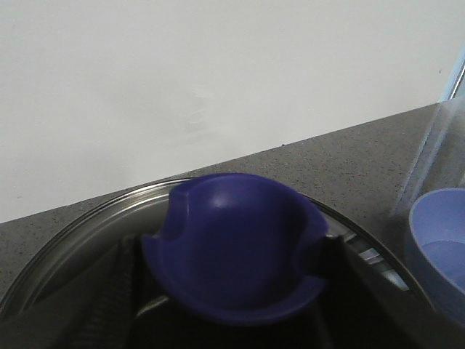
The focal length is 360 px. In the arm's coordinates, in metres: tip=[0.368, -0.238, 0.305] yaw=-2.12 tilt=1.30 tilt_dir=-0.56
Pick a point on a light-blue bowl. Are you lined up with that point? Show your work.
Light-blue bowl: at (434, 243)
Going straight down, the gripper lands at: (231, 262)
Gap right in the image ≈ 0.210 m
Gap up in the image ≈ 0.159 m
Image right, in the arm's axes = (cos(yaw), sin(yaw)) = (cos(-2.12), sin(-2.12)) = (-0.522, -0.853)
Image up, in the arm's axes = (-sin(yaw), cos(yaw)) = (0.853, -0.522)
Move = gap right × image right + gap up × image up = 0.210 × (-0.522, -0.853) + 0.159 × (0.853, -0.522) = (0.026, -0.262) m
New position = tip + move = (0.368, -0.238) + (0.026, -0.262) = (0.394, -0.500) m
Length of the move = √(0.026² + (-0.262)²) = 0.263 m
Lined up (within 0.02 m)? 0.263 ≥ 0.02, so no
